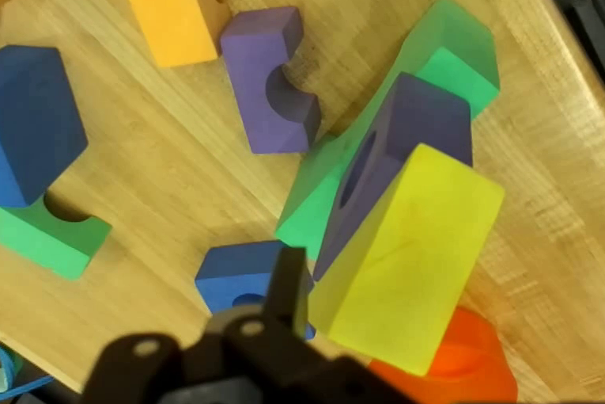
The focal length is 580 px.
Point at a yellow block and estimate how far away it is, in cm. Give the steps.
Location: (384, 297)
Edges: (356, 232), (466, 282)
Span in the image = √((466 - 356)² + (282 - 232)²) = 121 px
Physical span ≈ 4.3 cm
Depth = focal length × physical span / span in the image = 580 × 4.3 / 121 = 20.6 cm
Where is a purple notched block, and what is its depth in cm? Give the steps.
Location: (261, 38)
Edges: (256, 10), (286, 152)
Span in the image = √((286 - 256)² + (152 - 10)²) = 145 px
Physical span ≈ 8.3 cm
Depth = focal length × physical span / span in the image = 580 × 8.3 / 145 = 33.2 cm
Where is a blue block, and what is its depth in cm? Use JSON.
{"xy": [1, 107], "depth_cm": 32.8}
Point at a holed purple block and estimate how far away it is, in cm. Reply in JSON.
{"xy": [423, 117], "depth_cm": 24.2}
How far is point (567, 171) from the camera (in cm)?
37.8
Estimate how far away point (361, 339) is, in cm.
19.3
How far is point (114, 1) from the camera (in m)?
0.350
